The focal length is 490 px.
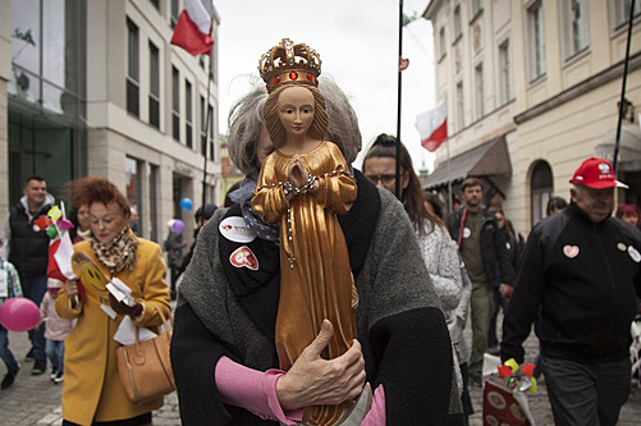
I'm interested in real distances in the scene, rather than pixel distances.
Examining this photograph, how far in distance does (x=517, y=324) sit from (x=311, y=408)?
94.8 inches

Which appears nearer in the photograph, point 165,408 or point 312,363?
point 312,363

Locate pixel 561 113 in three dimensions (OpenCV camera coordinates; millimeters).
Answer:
(4913, -2034, 10279)

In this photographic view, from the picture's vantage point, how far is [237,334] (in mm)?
1309

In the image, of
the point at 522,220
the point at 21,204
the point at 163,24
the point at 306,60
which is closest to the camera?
the point at 306,60

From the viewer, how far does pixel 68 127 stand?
11840 millimetres

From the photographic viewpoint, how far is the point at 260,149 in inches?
58.1

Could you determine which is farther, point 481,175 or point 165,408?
point 481,175

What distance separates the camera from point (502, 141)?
47.4 ft

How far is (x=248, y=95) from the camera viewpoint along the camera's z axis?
5.02ft

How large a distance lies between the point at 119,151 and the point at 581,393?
519 inches

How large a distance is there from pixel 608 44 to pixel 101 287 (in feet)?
25.9

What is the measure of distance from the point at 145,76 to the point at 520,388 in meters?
15.0

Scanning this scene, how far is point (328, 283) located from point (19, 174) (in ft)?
37.5

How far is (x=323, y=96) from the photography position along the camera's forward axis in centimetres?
139

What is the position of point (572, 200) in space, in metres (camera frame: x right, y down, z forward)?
(1.62, -0.08, 3.22)

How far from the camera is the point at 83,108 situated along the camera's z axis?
494 inches

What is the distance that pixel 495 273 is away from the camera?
218 inches

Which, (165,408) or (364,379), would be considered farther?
(165,408)

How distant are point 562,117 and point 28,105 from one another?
10.8 metres

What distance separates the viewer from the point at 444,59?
1642cm

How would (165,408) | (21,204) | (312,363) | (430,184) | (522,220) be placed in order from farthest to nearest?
(430,184), (522,220), (21,204), (165,408), (312,363)

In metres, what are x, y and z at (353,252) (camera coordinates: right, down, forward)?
(0.08, 0.10, 1.27)
